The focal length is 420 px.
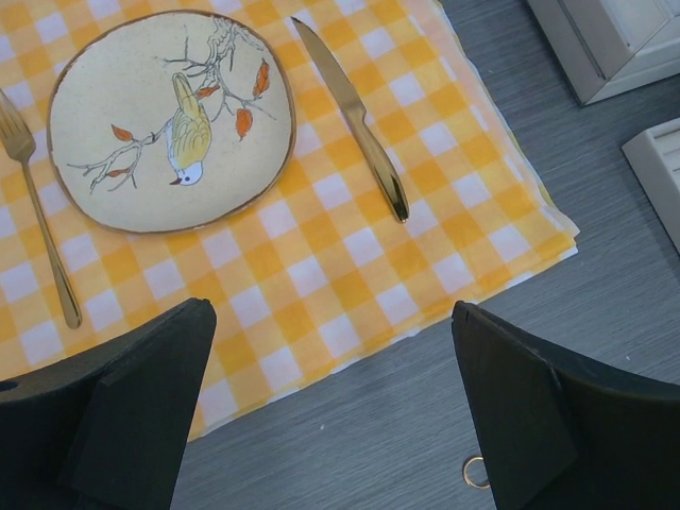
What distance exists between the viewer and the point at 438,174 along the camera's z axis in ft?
1.123

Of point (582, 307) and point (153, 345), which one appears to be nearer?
point (153, 345)

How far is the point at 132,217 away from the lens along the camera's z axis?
319mm

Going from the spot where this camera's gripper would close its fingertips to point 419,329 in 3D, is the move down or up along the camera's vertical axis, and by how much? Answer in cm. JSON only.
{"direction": "down", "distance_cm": 3.6}

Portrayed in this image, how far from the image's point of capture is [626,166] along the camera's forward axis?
35.0 centimetres

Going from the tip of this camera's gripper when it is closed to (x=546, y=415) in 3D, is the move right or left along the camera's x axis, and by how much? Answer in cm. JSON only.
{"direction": "right", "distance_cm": 4.5}

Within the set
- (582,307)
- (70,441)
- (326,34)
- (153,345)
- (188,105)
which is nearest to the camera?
(70,441)

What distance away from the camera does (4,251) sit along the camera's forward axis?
32.8cm

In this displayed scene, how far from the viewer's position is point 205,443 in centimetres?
30.1

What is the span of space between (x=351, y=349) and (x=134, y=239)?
19.1 cm

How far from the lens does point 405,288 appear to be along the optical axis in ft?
1.048

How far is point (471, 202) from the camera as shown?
1.102 ft

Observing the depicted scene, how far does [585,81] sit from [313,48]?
9.14 inches

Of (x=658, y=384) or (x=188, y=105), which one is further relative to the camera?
(x=188, y=105)

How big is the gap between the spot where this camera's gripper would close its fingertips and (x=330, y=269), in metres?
0.175

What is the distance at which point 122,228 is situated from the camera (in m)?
0.310

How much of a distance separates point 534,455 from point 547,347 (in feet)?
0.079

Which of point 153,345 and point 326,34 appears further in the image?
point 326,34

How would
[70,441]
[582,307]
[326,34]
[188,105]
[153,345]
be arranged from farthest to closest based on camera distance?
[326,34] > [188,105] > [582,307] > [153,345] > [70,441]

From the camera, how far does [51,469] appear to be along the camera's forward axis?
6.6cm

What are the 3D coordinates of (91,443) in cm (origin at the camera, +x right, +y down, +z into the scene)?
(-4.6, 3.4, 7.6)

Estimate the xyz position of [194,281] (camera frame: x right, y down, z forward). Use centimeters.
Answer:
(-11.3, 1.8, 32.3)

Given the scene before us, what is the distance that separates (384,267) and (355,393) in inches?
3.83

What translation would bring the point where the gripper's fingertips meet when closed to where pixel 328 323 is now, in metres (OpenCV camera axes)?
(-0.006, 0.031, 0.164)

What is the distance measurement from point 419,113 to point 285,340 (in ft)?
0.716

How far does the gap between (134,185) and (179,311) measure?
0.814 feet

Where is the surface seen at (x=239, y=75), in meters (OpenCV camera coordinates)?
(-0.086, -0.154, 0.353)
